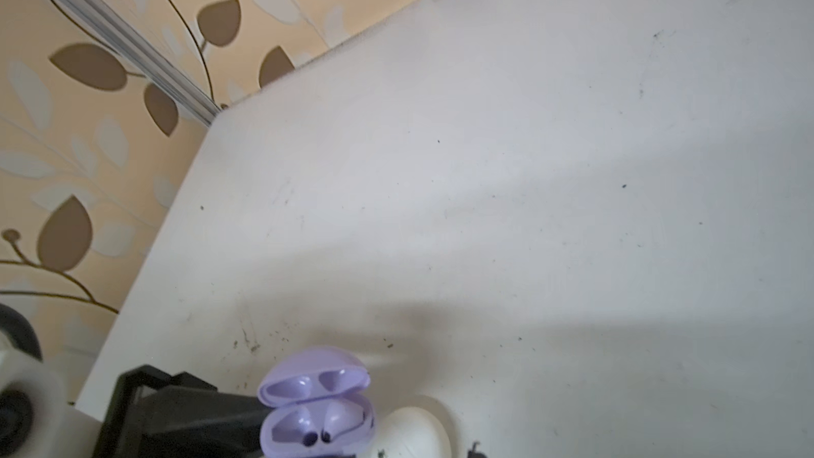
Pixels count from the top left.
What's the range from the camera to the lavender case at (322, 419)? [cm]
16.1 centimetres
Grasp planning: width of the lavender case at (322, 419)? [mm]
44 millimetres
